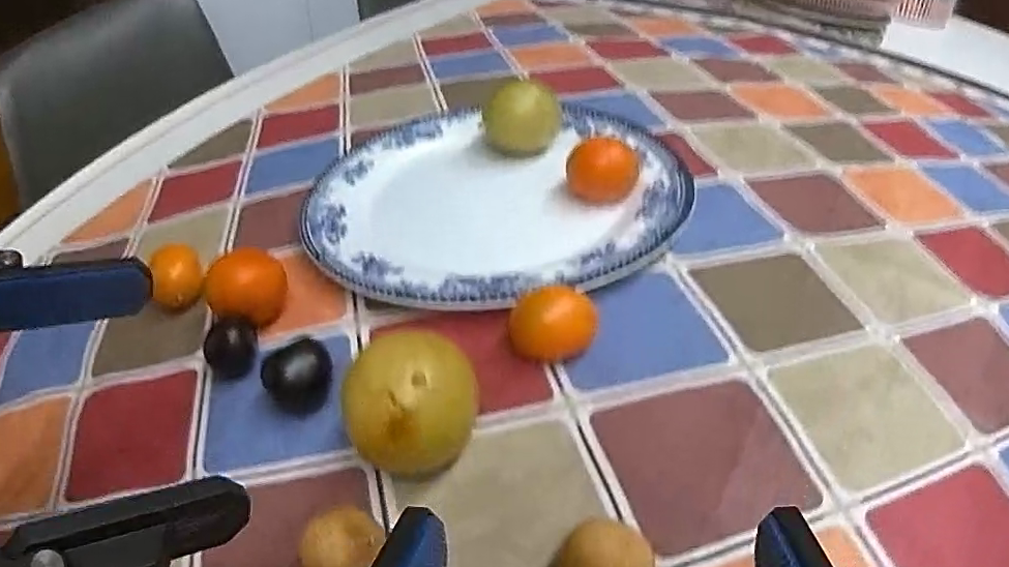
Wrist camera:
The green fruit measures 2 in across.
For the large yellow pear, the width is 2 in.
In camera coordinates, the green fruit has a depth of 14 in.
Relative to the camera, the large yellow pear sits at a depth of 8 in.
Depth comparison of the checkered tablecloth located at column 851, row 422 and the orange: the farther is the orange.
